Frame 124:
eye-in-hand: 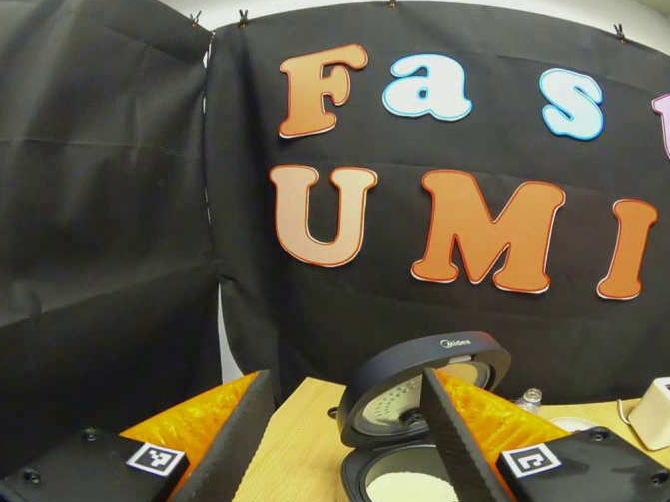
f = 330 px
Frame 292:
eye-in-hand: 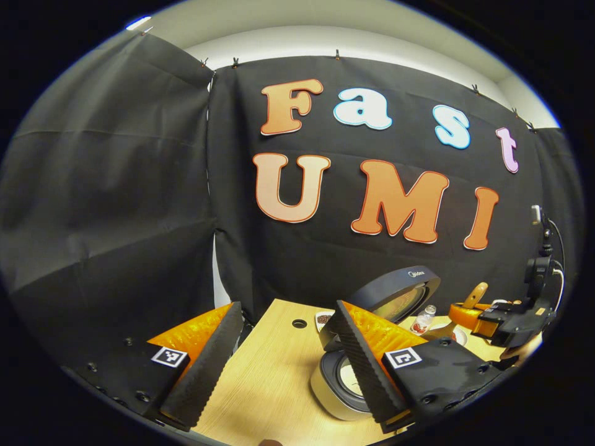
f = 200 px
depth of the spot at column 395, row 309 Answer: Around 330 mm
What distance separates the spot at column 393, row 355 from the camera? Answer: Around 65 mm
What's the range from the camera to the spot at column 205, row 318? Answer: Around 111 mm
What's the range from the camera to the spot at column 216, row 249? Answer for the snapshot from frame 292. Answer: Around 913 mm
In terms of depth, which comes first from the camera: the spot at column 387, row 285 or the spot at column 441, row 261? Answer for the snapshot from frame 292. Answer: The spot at column 387, row 285
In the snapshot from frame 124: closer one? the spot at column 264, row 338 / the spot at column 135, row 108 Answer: The spot at column 135, row 108
